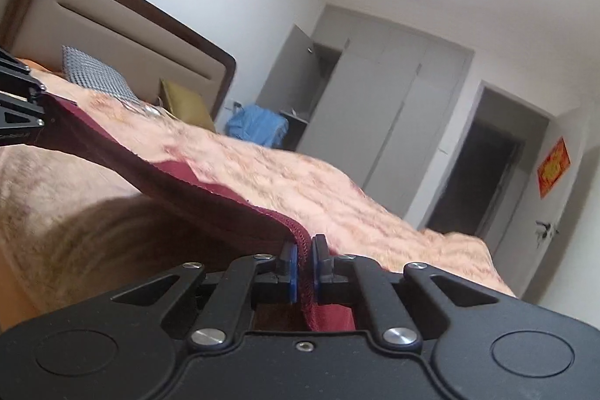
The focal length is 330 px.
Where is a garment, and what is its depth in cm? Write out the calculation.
Position in the image: (253, 124)
Endpoints: (230, 117), (285, 133)
Apparent size = √((285 − 230)² + (133 − 117)²) = 57 px
Physical size ≈ 55.5 cm
Depth = focal length × physical size / apparent size = 330 × 55.5 / 57 = 321.3 cm
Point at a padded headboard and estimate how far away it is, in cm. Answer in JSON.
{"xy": [61, 1], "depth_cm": 118.8}
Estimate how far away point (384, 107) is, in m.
3.212
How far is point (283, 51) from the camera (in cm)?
333.5
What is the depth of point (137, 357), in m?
0.046
